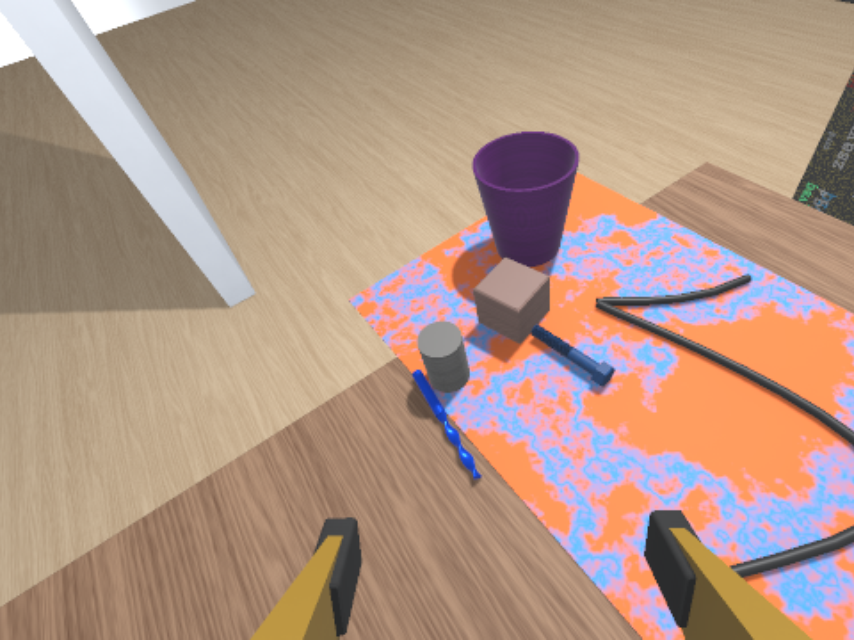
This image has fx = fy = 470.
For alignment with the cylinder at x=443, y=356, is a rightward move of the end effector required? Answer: nope
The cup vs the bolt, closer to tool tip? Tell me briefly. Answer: The bolt sits closer.
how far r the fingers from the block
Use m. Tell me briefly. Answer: It measures 0.241 m.
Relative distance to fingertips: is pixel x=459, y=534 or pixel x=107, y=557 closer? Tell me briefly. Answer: Looks like pixel x=459, y=534.
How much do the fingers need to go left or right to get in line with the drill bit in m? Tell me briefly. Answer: About 0.019 m left.
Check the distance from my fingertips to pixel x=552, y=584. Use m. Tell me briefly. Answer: That's about 0.180 m.
